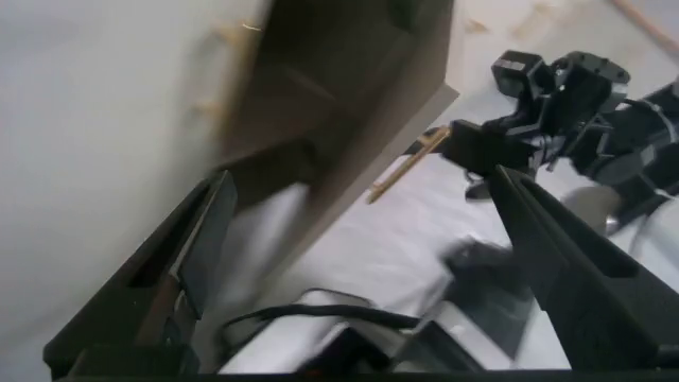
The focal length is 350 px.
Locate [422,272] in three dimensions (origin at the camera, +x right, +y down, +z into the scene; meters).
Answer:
(0.291, 0.262, 1.182)

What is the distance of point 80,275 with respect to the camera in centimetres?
55.3

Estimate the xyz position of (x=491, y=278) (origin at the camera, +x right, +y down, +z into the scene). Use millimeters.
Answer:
(274, 147, 610)

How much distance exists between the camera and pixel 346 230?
1.112 m

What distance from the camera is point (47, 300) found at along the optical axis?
0.543 m

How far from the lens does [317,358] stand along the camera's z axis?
65.0 centimetres

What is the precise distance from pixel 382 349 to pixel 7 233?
0.642 metres

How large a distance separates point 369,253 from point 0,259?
2.878 feet

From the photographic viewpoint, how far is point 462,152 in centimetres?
40.3

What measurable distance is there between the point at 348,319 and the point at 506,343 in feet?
0.975

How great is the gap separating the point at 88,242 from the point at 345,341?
481 mm

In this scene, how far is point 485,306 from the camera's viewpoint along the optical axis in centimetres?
57.7

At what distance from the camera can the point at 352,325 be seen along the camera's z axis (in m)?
0.714

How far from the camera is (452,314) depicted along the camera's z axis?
0.543 metres

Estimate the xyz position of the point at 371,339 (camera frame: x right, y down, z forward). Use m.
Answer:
(0.071, 0.299, 0.718)

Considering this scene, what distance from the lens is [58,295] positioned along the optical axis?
55.4 centimetres
